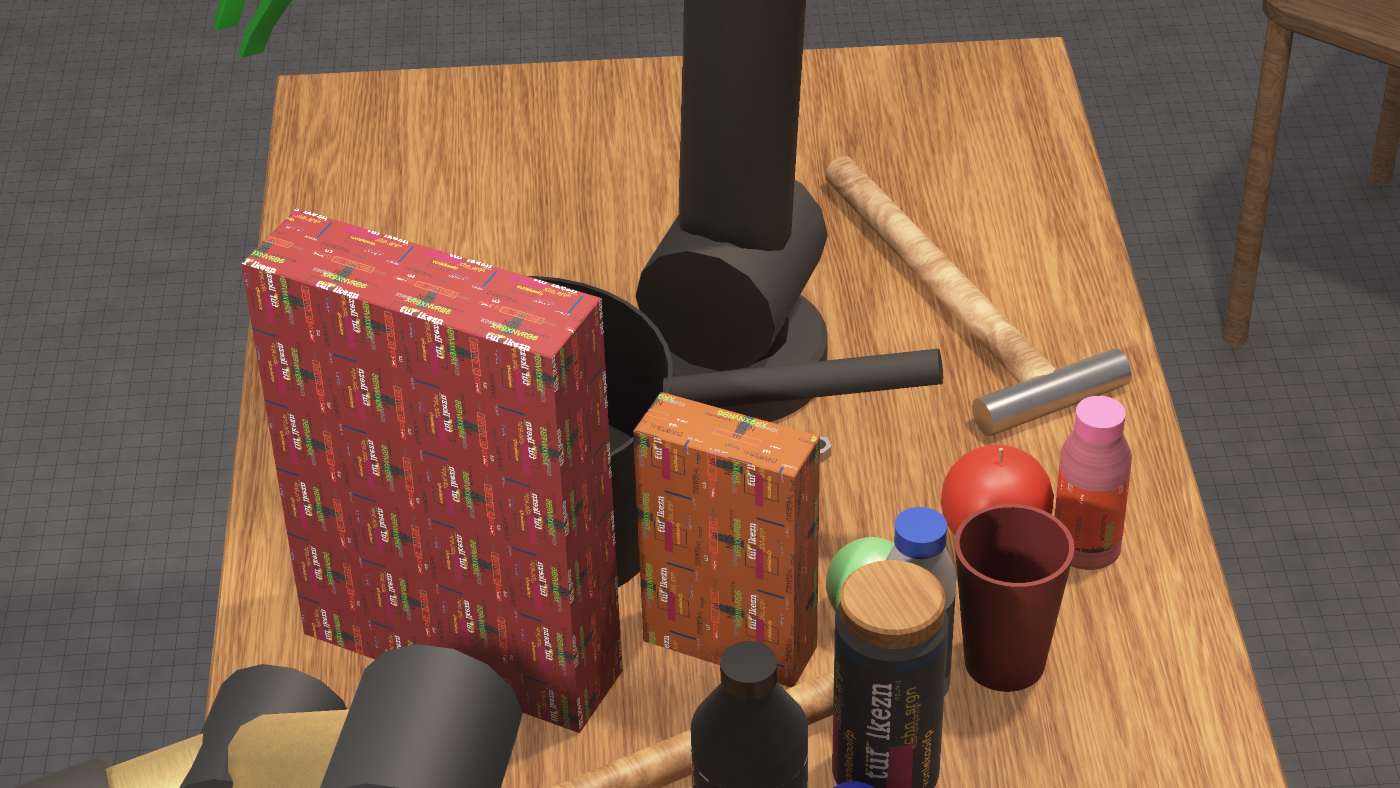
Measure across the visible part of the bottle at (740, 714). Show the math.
True size ≈ 5.9 cm
Edges: (694, 714), (804, 714)
Size in pixels = 804 - 694 = 110 px
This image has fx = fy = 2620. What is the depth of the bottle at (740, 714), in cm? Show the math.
Distance = focal length · true size / size in pixels = 2620 · 5.9 / 110 = 140.5 cm
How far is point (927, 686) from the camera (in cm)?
144.3
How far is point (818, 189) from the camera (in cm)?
196.5
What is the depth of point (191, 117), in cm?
338.3
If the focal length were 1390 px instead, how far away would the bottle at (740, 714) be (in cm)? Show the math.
Distance = focal length · true size / size in pixels = 1390 · 5.9 / 110 = 74.6 cm
